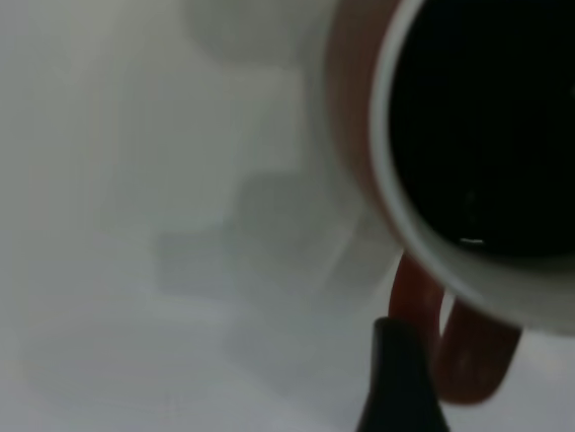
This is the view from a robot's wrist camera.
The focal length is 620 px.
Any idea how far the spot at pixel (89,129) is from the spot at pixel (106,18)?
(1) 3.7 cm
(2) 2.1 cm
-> (1)
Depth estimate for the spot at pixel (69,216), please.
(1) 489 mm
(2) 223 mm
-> (2)
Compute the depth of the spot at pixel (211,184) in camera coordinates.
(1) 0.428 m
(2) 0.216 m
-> (2)
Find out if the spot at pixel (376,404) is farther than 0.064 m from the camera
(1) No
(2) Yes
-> (2)
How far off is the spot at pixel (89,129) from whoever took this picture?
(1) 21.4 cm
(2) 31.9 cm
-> (1)
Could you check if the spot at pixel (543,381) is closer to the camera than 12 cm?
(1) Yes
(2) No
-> (2)
